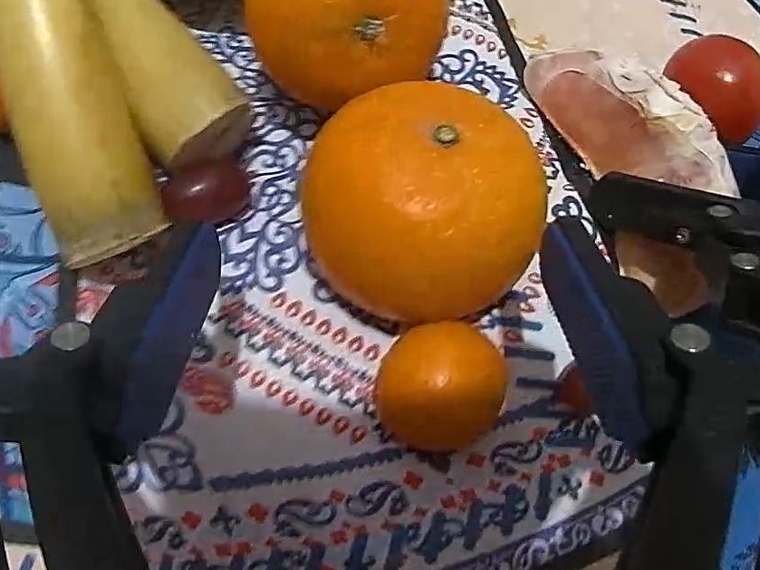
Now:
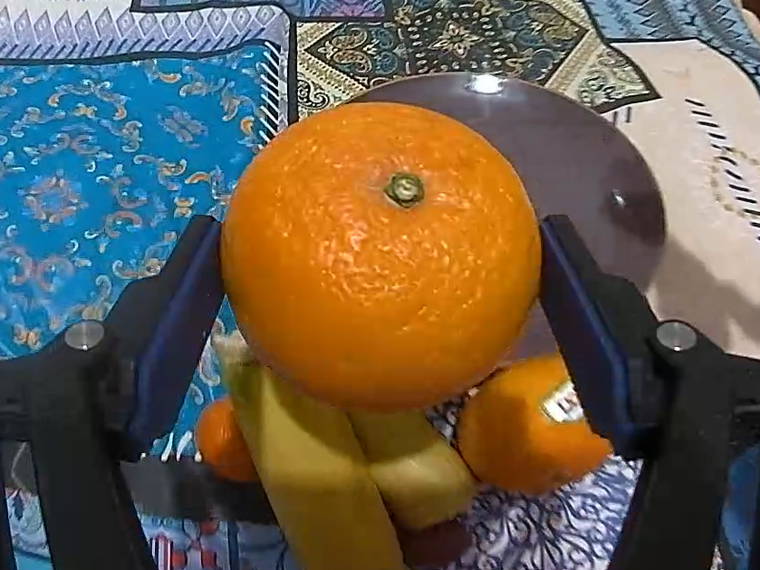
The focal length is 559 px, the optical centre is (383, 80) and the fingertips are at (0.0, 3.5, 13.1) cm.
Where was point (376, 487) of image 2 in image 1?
[121, 92]
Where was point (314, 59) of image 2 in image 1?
out of view
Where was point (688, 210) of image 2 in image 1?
out of view
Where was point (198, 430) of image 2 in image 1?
out of view
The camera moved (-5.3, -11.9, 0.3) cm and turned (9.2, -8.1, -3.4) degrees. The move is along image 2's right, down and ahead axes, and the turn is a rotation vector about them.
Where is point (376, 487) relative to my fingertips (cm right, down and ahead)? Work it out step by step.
In image 1: (121, 92)
Lens distortion: too large to triangulate
Estimated depth ~ 15.7 cm
Right of the camera ~ -0.3 cm
Down from the camera ~ 14.2 cm
Offset = (right, down, depth) - fingertips = (-0.3, 14.2, 15.7) - (0.0, 3.5, 13.1) = (-0.3, 10.7, 2.6) cm
Would closing now pinch that exact spot? no
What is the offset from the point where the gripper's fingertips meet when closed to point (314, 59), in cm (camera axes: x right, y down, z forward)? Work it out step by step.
In image 1: out of view, so can't triangulate
Estimated depth ~ 38.1 cm
Right of the camera = (x - centre x) * depth / focal length = (314 - 383) * 38.1 / 559 = -4.7 cm
Down from the camera = (y - centre y) * depth / focal length = (59 - 80) * 38.1 / 559 = -1.4 cm
Offset = (right, down, depth) - fingertips = (-4.7, -1.4, 38.1) - (0.0, 3.5, 13.1) = (-4.7, -4.9, 25.0) cm
Would closing now pinch that exact spot? no
